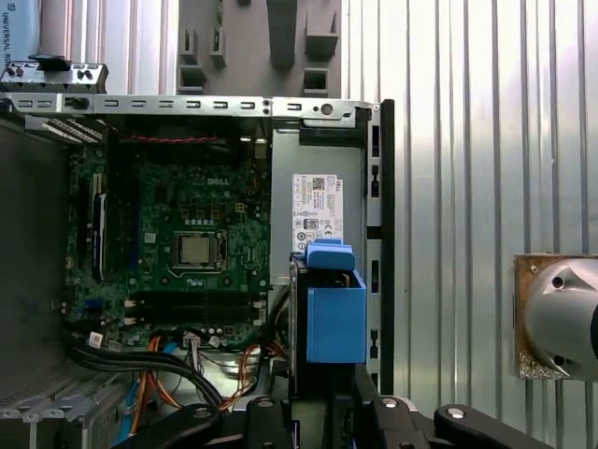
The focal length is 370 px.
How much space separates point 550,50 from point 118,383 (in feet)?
2.20

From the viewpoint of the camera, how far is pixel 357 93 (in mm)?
481

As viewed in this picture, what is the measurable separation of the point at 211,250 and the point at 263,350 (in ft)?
0.43

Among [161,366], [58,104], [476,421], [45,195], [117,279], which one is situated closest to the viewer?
[476,421]

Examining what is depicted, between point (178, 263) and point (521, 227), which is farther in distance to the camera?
point (521, 227)

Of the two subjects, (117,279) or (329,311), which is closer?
(329,311)

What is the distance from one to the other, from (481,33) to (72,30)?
0.54 m

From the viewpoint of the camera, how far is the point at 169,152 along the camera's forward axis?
1.143 feet

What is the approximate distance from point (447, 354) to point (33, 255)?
0.50 m

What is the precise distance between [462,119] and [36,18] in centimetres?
54.0

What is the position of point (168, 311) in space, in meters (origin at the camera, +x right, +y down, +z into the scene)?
(-0.156, 0.097, 0.438)

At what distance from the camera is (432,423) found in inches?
4.25

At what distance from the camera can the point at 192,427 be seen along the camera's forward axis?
97 millimetres

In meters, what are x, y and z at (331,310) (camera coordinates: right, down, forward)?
(0.011, 0.027, 0.124)

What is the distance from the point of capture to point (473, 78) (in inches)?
19.19

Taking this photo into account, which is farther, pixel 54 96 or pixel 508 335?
pixel 508 335

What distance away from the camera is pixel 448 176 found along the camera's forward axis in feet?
1.58

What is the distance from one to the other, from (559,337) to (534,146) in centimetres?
24.4

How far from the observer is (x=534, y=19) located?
494mm

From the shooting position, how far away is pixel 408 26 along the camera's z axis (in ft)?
1.60

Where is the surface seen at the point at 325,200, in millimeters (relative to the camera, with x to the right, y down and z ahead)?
(22, -24, 313)

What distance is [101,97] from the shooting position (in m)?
0.29

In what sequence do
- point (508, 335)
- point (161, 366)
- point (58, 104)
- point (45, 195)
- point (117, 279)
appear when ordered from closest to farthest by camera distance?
point (58, 104), point (161, 366), point (45, 195), point (117, 279), point (508, 335)
